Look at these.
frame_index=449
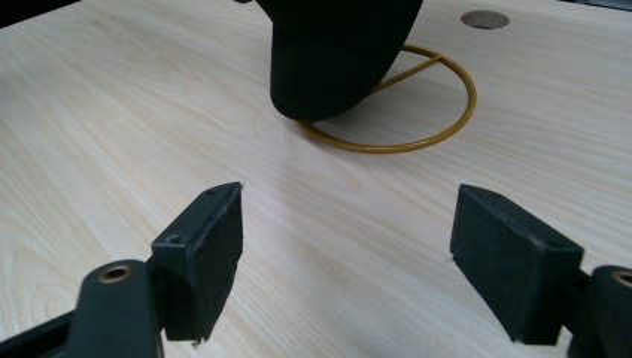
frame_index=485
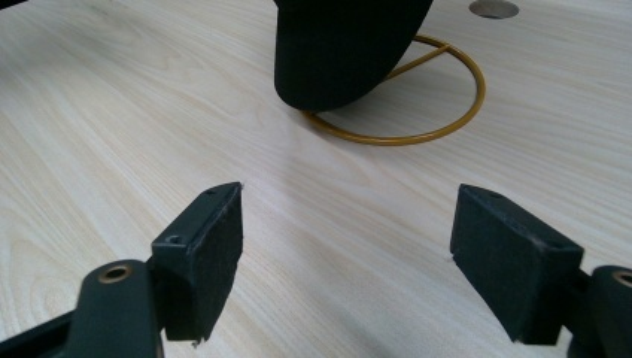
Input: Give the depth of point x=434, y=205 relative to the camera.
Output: 191 millimeters.
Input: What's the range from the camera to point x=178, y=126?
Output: 258 millimeters.
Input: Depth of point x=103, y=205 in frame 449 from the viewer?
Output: 222 millimeters.
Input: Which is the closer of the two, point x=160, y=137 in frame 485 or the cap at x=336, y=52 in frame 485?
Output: The cap at x=336, y=52 in frame 485.
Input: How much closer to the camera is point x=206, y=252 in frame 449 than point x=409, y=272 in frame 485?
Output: 95 millimeters.
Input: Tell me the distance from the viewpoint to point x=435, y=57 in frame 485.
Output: 289 millimeters.
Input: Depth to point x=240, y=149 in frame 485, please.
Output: 234 millimeters.
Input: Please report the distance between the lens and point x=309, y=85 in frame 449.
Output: 192 millimeters.
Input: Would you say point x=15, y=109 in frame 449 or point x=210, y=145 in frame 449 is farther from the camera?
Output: Point x=15, y=109 in frame 449.
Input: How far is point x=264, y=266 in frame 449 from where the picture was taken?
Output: 182 millimeters.
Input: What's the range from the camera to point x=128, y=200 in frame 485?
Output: 212 millimeters.
